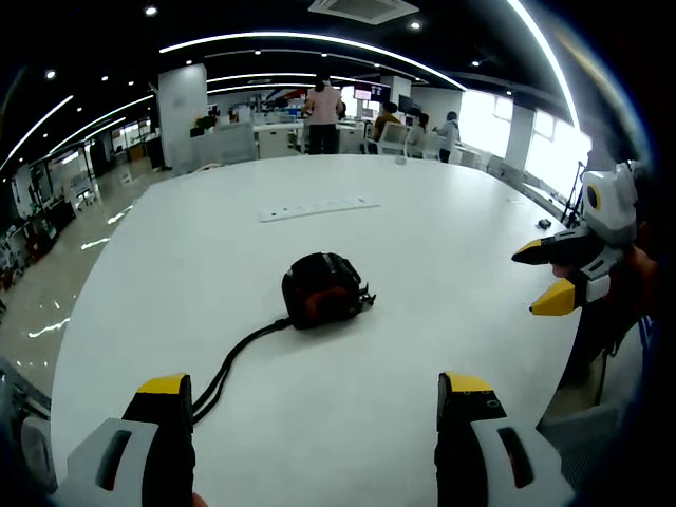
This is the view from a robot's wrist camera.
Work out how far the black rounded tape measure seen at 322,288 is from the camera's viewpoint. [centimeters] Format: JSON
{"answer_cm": 22.7}
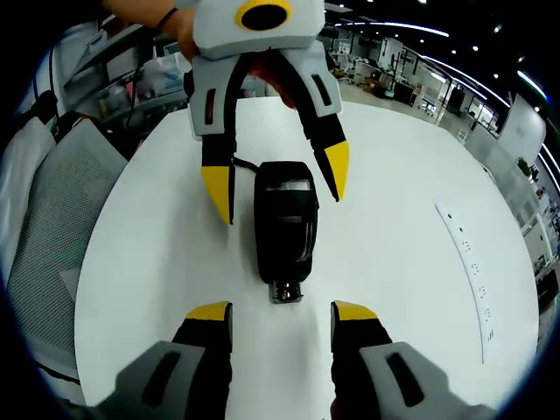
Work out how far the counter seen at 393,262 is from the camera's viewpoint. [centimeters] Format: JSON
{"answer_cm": 18.2}
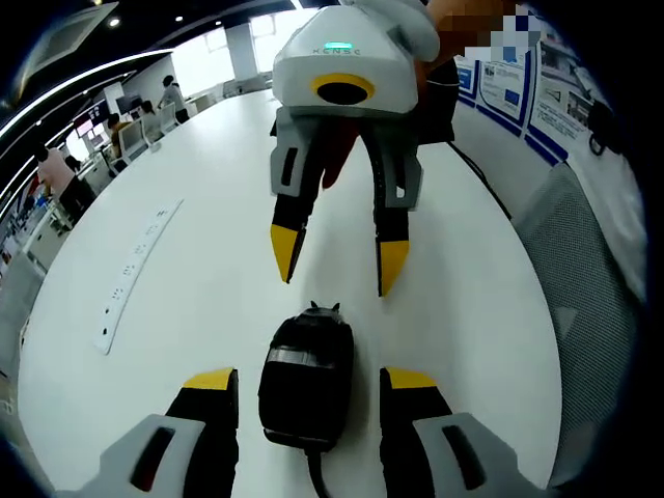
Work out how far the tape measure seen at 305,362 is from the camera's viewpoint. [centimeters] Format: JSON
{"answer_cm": 9.6}
